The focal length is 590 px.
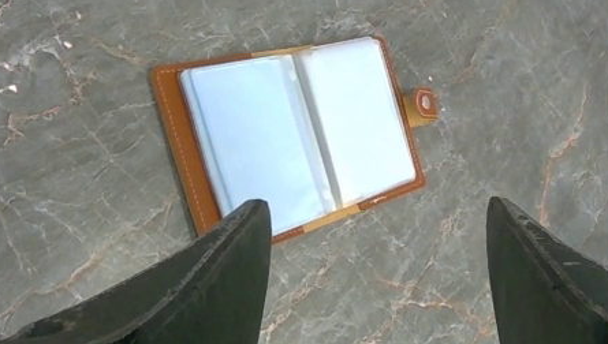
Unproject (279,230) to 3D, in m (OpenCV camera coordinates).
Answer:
(-0.012, 0.030, 0.318)

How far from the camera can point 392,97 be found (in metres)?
0.374

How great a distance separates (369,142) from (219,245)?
0.831 feet

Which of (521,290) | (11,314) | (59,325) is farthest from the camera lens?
(11,314)

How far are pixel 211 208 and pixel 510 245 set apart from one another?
0.206 metres

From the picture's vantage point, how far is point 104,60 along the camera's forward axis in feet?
0.962

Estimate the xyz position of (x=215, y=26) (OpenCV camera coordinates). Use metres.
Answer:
(-0.047, -0.080, 0.327)

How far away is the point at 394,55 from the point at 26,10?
0.719ft

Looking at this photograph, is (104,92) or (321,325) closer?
(104,92)

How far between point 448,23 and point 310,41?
130 mm

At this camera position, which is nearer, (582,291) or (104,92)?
(582,291)

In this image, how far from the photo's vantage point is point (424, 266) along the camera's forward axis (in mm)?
382

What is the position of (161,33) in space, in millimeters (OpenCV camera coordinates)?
(-71, -71, 311)

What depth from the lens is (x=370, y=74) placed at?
36.6cm

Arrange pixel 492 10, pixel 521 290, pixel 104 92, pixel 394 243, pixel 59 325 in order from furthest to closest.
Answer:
1. pixel 492 10
2. pixel 394 243
3. pixel 104 92
4. pixel 521 290
5. pixel 59 325

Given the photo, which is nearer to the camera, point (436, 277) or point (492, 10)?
point (436, 277)

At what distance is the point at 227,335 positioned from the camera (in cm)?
11.0

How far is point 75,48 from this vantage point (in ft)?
0.943

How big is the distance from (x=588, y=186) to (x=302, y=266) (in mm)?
305

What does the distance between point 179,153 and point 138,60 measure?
0.050 m

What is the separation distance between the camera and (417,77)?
0.405 metres

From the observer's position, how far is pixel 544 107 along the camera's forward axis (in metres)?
0.483

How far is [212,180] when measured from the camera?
0.304 meters
